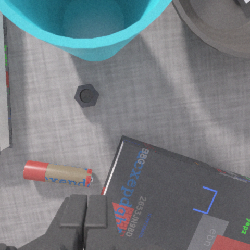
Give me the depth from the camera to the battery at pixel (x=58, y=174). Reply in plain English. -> The z-distance from the camera to the battery at pixel (x=58, y=174) is 5.4 in.
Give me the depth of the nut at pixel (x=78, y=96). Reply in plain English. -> The z-distance from the camera to the nut at pixel (x=78, y=96) is 5.4 in.
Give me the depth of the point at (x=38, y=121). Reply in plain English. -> The z-distance from the camera to the point at (x=38, y=121) is 5.7 in.
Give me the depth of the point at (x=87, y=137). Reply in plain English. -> The z-distance from the camera to the point at (x=87, y=137) is 5.9 in.
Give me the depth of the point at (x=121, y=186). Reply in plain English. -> The z-distance from the camera to the point at (x=121, y=186) is 5.4 in.
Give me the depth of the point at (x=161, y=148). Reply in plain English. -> The z-distance from the camera to the point at (x=161, y=148) is 6.1 in.
